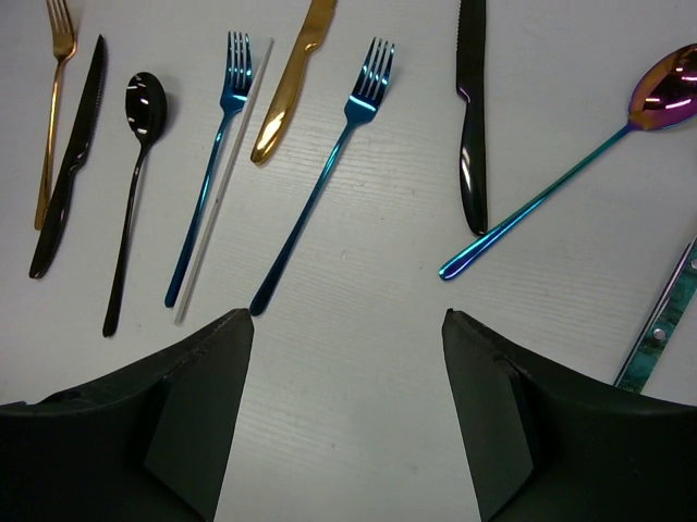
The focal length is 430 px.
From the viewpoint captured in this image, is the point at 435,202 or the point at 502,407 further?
the point at 435,202

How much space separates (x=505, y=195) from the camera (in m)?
0.280

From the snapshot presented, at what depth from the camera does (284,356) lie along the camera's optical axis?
0.983ft

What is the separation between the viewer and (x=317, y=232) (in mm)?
306

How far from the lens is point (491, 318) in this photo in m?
0.273

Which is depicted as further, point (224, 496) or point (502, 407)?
point (224, 496)

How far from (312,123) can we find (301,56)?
0.054 meters

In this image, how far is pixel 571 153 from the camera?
274mm

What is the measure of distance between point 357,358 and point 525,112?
19.9cm

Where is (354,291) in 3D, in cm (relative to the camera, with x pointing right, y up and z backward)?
(0.7, -2.2, -29.4)

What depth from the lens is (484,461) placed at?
104 mm

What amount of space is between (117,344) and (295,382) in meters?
0.148

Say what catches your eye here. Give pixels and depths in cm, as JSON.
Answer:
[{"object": "iridescent spoon", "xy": [663, 97], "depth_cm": 25.1}]

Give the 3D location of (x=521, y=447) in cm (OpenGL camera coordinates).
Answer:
(3.4, -3.6, -8.1)

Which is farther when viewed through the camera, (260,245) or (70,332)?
(70,332)

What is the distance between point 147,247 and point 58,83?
0.590 feet

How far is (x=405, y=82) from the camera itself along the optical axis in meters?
0.305

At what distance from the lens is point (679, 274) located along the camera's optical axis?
248mm
